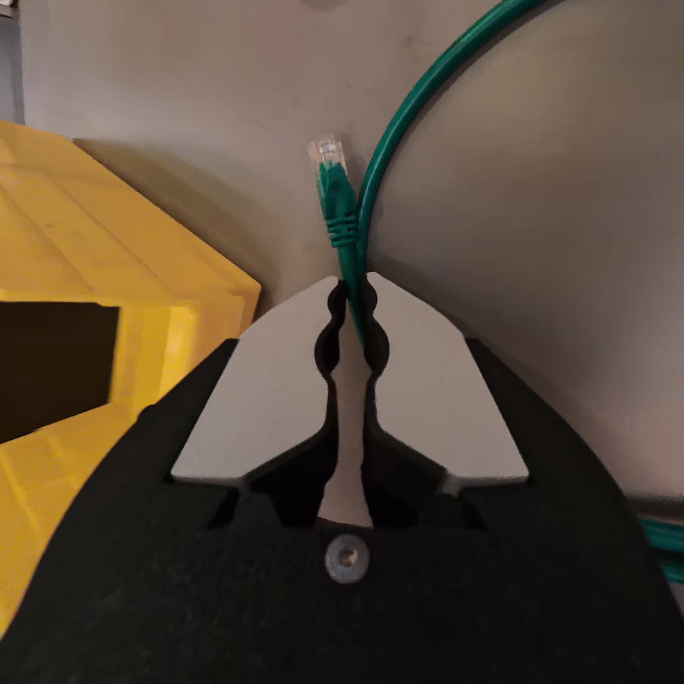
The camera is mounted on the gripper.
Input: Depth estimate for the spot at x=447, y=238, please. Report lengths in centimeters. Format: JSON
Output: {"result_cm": 12}
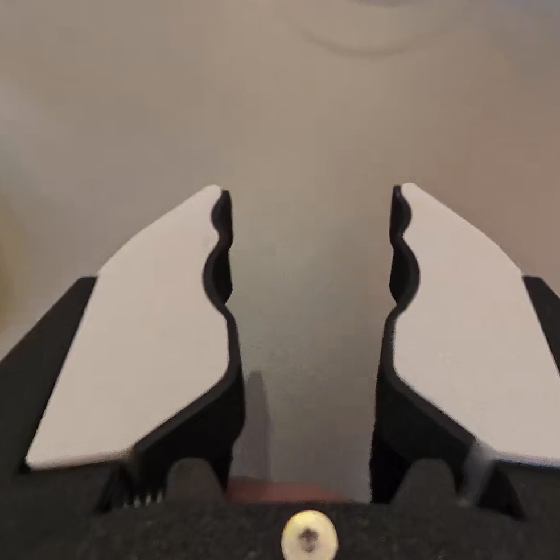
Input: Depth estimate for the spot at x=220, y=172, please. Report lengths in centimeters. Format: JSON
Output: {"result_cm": 24}
